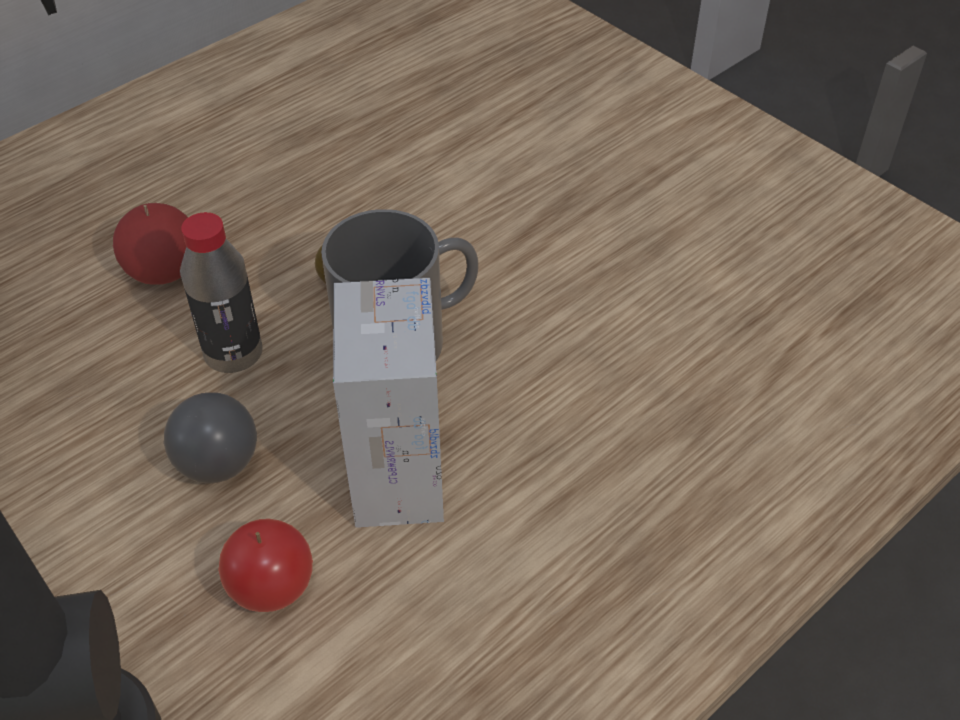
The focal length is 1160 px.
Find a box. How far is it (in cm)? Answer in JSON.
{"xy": [388, 400], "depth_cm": 73.1}
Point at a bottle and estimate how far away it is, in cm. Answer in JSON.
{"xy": [219, 296], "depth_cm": 87.0}
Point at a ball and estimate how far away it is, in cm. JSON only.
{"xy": [210, 437], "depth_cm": 81.7}
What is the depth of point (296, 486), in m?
0.861
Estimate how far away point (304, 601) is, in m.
0.798
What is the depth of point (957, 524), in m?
1.877
